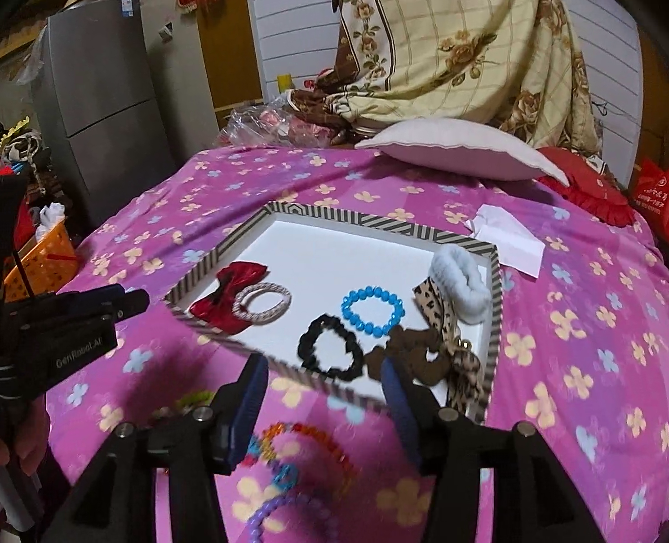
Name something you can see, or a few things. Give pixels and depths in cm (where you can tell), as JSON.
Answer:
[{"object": "rainbow bracelet", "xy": [307, 445]}, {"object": "blue bead bracelet", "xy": [373, 310]}, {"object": "folded quilt", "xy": [469, 50]}, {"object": "grey fridge", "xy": [95, 100]}, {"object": "purple bead bracelet", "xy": [289, 530]}, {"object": "striped-rim white tray", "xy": [379, 222], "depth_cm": 35.3}]

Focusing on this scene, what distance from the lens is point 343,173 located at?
54.4 cm

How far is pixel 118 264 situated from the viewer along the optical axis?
374mm

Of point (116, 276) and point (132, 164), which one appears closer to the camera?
point (116, 276)

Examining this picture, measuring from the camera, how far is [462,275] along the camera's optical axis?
245 millimetres

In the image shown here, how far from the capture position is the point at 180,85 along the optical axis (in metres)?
1.19

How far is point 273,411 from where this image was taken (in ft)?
0.67

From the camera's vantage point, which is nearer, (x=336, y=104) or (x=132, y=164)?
(x=336, y=104)

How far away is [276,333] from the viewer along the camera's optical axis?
0.870 ft

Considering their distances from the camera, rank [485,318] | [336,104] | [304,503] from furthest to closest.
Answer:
[336,104]
[485,318]
[304,503]

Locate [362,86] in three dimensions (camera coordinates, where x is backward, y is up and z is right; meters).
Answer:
(-0.835, 0.677, 0.108)

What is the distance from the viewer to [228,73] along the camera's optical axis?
41.74 inches

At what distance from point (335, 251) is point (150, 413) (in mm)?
291

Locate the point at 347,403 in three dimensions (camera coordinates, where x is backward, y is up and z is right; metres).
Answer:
(-0.207, -0.108, 0.012)

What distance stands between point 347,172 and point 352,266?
0.30 meters

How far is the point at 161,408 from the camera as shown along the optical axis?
20.2 cm

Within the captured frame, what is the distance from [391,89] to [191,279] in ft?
2.94

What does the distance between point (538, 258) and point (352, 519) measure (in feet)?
1.17
